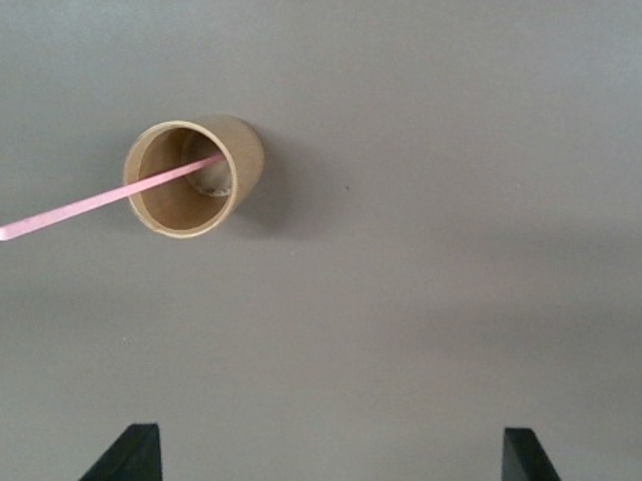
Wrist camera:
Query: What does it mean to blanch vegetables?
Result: Boil briefly, then cool quickly
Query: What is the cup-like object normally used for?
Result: Holding drinks or small items
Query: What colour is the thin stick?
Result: Pink
Query: How far does the camera sit from the chopstick at (95,203)?
Result: Approximately 0.371 meters
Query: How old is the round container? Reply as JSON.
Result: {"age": null, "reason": "can't tell from the photo"}
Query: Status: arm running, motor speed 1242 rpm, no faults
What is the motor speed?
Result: 1242 rpm
Query: Give the depth of pixel (118,281) relative to the camera.
Result: Approximately 0.575 meters
